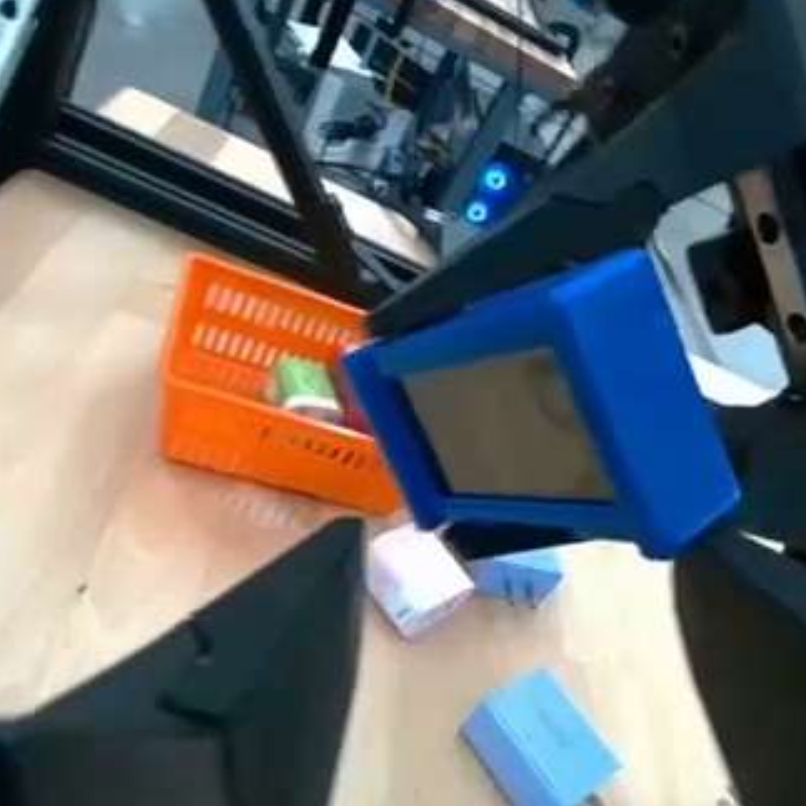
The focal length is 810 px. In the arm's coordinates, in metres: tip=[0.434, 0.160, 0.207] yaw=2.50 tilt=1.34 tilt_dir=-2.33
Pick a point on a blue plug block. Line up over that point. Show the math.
Blue plug block: pixel (540, 747)
Spot straight below the gripper: (529, 551)
Offset right in the picture ≈ 0.125 m
Offset up in the picture ≈ 0.118 m (measured in the arm's xy plane; from this camera angle, the point appears below the landing spot)
Picture right, in the arm's axes = (cos(yaw), sin(yaw)) = (cos(2.50), sin(2.50)) = (-0.801, 0.598)
Picture up, in the arm's axes = (-sin(yaw), cos(yaw)) = (-0.598, -0.801)
Move = offset right × picture right + offset up × picture up = 0.125 × (-0.801, 0.598) + 0.118 × (-0.598, -0.801) = (-0.171, -0.020) m
Goal = tip + move = (0.434, 0.160) + (-0.171, -0.020) = (0.263, 0.140) m
Distance to move = √((-0.171)² + (-0.020)²) = 0.172 m
Lined up before the move (within 0.02 m)? 0.172 ≥ 0.02, so no
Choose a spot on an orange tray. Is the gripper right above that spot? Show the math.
Orange tray: pixel (250, 320)
Spot straight below the gripper: (529, 551)
Offset right in the picture ≈ -0.050 m
Offset up in the picture ≈ 0.326 m
Picture right, in the arm's axes = (cos(yaw), sin(yaw)) = (cos(2.50), sin(2.50)) = (-0.801, 0.598)
Picture up, in the arm's axes = (-sin(yaw), cos(yaw)) = (-0.598, -0.801)
Move = offset right × picture right + offset up × picture up = -0.050 × (-0.801, 0.598) + 0.326 × (-0.598, -0.801) = (-0.155, -0.291) m
Goal = tip + move = (0.434, 0.160) + (-0.155, -0.291) = (0.279, -0.131) m
Distance to move = √((-0.155)² + (-0.291)²) = 0.330 m
Lined up (within 0.02 m)? 0.330 ≥ 0.02, so no
